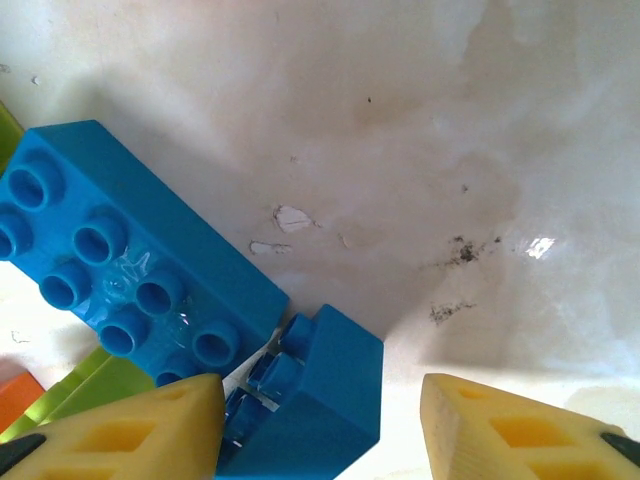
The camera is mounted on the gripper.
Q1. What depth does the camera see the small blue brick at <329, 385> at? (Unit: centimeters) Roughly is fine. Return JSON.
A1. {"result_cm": 8}

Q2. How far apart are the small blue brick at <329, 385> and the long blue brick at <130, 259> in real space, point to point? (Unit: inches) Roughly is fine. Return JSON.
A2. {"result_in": 2}

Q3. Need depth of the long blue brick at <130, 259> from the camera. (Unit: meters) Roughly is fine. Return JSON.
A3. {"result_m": 0.08}

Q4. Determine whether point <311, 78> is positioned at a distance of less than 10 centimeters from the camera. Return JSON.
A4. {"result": true}

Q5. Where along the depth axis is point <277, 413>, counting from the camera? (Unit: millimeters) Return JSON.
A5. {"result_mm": 80}

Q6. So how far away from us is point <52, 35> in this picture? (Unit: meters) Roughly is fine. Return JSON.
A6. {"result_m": 0.09}

